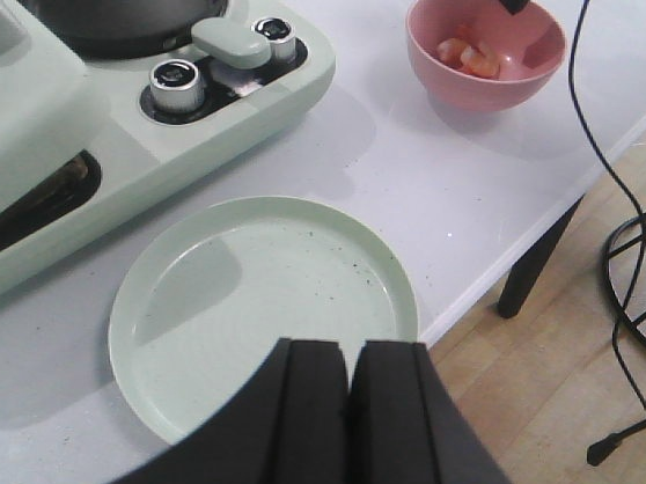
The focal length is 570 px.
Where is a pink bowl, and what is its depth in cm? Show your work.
Location: (528, 41)
Edges: (409, 55), (563, 55)
Apparent size = 563 − 409 = 154 px
Actual size ≈ 12.7 cm
Depth = focal length × actual size ÷ apparent size = 570 × 12.7 ÷ 154 = 47.0 cm
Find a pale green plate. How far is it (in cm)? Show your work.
Location: (255, 271)
Edges: (110, 357), (387, 247)
Apparent size = √((387 − 110)² + (357 − 247)²) = 298 px
Actual size ≈ 18.1 cm
Depth = focal length × actual size ÷ apparent size = 570 × 18.1 ÷ 298 = 34.6 cm
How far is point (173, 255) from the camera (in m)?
0.375
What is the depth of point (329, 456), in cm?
8.0
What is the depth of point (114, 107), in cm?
37.9
